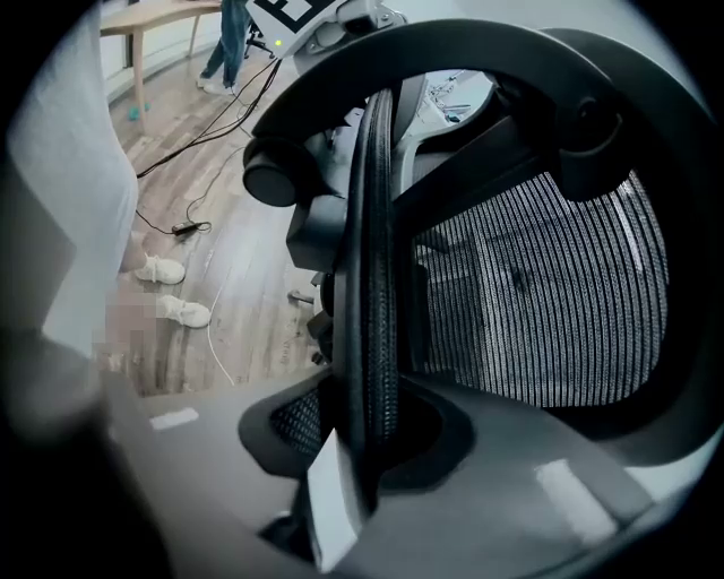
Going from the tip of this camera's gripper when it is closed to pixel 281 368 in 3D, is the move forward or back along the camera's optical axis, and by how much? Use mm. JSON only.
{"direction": "forward", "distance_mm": 724}

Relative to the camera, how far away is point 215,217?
73.7 centimetres

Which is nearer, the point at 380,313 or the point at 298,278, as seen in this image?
the point at 380,313

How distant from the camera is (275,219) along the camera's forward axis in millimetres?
961

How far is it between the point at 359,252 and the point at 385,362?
5.6 centimetres

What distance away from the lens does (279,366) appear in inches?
32.58

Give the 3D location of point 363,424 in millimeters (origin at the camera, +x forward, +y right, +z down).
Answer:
(70, 0, 68)

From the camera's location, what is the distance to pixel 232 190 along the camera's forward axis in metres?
0.809

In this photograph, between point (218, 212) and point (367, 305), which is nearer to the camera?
point (367, 305)

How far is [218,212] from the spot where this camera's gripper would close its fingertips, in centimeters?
113.0

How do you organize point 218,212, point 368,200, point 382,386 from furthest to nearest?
point 218,212 > point 368,200 > point 382,386

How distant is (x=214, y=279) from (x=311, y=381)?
965mm

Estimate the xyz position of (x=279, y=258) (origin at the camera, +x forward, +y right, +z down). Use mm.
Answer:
(945, -490, -157)

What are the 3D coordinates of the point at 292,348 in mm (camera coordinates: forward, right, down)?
(890, -398, 358)

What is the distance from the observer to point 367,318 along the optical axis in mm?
82

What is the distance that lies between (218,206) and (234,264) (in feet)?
1.194

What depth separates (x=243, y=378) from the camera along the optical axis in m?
0.702

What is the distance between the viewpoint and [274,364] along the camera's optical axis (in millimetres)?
812

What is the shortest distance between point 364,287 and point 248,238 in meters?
1.035

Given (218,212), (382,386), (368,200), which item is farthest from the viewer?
(218,212)

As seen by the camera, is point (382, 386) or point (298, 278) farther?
point (298, 278)

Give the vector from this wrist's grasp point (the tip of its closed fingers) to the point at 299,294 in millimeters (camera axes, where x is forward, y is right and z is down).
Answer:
(866, -370, 3)

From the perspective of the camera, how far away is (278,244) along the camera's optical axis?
37.49 inches

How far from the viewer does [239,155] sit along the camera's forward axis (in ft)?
2.778

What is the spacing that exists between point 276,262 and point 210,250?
366 mm

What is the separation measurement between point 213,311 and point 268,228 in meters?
0.556
